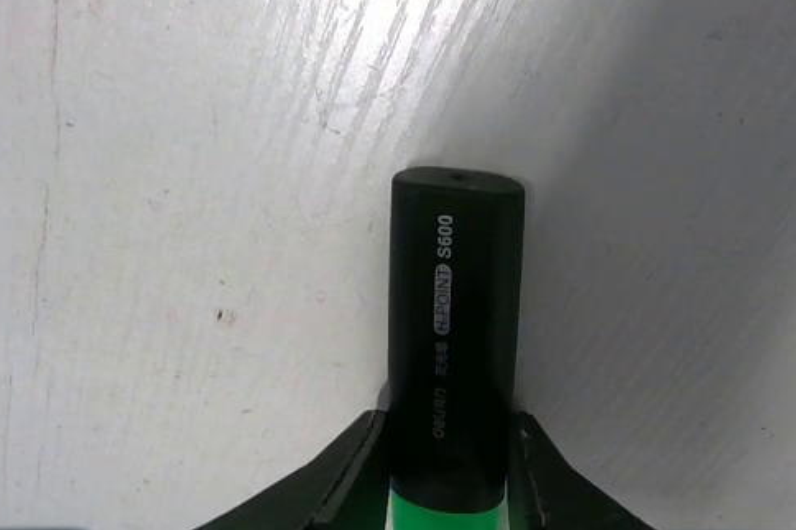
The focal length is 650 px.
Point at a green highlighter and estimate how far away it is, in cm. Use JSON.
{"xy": [458, 221], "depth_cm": 11.3}
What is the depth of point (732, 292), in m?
0.125
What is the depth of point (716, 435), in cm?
14.5
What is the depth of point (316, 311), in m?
0.140
